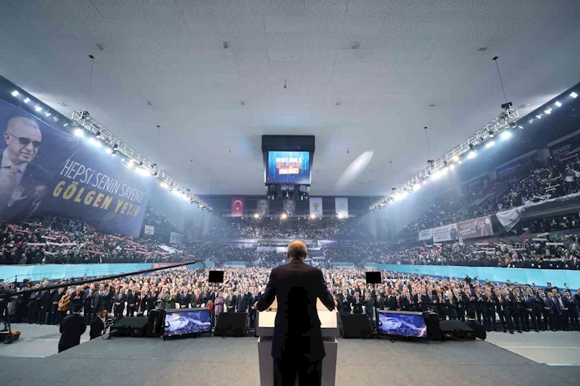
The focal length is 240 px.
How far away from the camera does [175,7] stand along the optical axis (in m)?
4.20

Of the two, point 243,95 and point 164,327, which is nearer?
point 164,327

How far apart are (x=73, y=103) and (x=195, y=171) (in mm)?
6170

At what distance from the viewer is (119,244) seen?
12.4 m

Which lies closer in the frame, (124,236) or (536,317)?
(536,317)

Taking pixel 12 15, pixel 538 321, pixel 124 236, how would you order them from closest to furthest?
pixel 12 15 → pixel 538 321 → pixel 124 236

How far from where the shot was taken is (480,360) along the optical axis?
164 inches

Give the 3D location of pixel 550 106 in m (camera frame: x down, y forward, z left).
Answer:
(-2.49, 6.76, -7.47)

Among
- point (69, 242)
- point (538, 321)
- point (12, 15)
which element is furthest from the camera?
point (69, 242)

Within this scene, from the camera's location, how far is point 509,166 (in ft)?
44.7

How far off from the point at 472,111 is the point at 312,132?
16.2ft

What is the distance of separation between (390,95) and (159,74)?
6.03m

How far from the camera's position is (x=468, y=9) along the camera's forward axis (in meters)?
4.18

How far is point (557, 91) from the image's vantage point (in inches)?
251

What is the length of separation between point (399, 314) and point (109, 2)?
8.60 meters

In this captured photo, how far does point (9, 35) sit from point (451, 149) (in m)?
13.3

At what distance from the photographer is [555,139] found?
10531mm

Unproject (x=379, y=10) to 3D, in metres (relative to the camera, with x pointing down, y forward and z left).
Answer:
(-3.26, 4.21, -1.60)

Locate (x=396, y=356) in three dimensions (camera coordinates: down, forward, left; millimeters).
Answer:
(3044, 4383, -1987)

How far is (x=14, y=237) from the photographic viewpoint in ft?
23.6

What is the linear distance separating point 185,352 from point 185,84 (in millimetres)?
6117

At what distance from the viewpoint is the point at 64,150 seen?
788 centimetres

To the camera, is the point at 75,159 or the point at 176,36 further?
the point at 75,159
